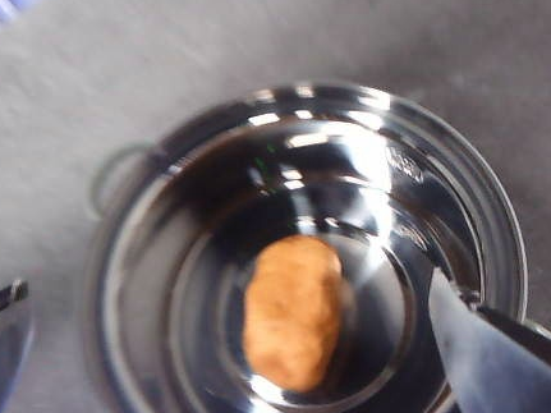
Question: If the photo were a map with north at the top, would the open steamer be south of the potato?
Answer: no

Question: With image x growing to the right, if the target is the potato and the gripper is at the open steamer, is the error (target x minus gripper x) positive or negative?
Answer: positive

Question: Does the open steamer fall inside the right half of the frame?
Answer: no

